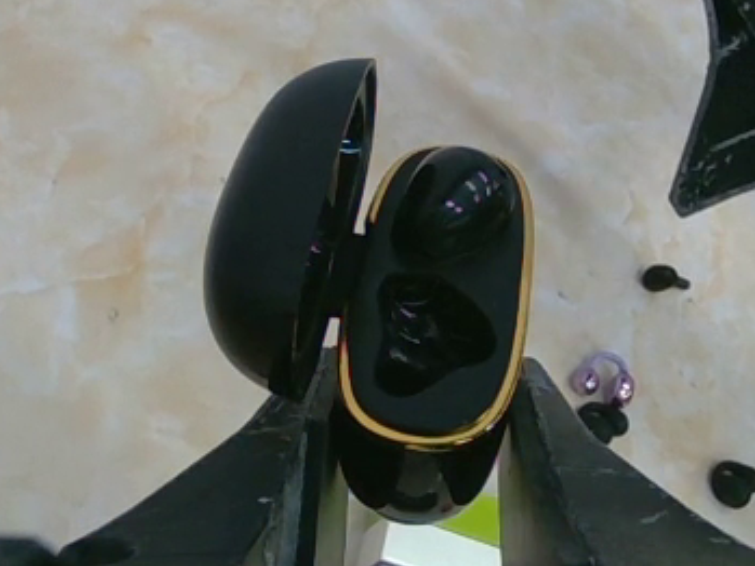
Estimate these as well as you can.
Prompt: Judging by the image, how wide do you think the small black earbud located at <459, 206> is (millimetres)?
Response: ~15 mm

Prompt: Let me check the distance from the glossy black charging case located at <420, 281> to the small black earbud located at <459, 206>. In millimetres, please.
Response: ~11 mm

